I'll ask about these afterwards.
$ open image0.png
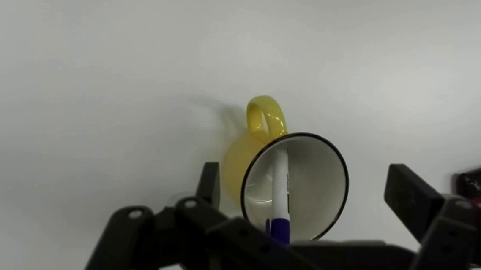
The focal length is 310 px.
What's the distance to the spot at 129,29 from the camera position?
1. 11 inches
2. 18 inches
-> 1
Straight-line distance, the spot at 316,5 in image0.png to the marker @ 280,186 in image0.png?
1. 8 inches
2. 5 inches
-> 1
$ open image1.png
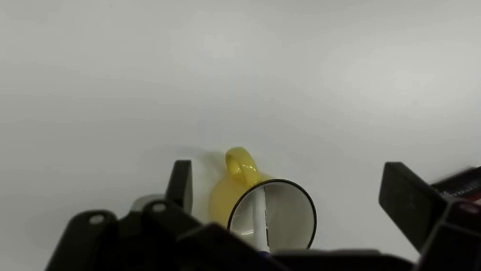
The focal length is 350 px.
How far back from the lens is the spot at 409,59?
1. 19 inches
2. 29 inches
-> 1
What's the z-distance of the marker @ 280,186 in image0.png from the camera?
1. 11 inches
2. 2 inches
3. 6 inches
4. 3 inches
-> 1
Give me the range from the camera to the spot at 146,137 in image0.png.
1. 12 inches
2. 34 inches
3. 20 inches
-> 1
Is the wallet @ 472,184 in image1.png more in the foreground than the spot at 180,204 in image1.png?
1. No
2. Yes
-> 1
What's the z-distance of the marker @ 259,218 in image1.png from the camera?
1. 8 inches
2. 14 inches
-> 2
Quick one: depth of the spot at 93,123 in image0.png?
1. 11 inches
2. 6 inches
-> 1
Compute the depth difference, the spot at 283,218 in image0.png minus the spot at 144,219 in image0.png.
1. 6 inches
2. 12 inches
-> 1
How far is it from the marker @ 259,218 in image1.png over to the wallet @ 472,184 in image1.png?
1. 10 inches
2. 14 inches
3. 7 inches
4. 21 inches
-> 2
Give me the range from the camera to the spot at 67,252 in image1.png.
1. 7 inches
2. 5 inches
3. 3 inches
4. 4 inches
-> 4
